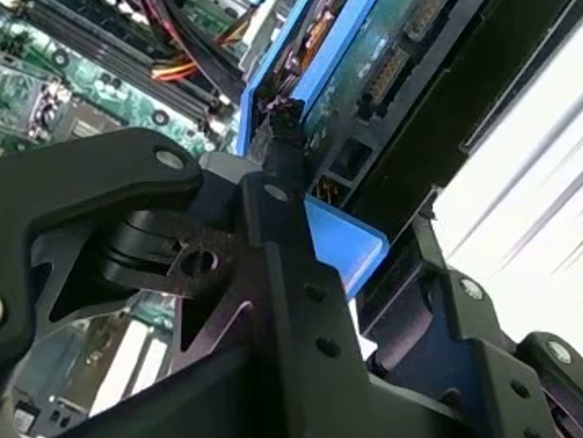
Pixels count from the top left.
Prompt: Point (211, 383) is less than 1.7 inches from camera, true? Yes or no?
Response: No.

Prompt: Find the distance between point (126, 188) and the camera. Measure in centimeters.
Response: 9.6 centimeters.

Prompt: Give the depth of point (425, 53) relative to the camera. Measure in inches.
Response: 4.9 inches.

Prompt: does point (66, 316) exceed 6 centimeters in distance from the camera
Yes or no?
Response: Yes.

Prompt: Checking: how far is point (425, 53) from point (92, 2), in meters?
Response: 0.334 meters.

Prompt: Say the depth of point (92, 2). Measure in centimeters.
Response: 40.4 centimeters.

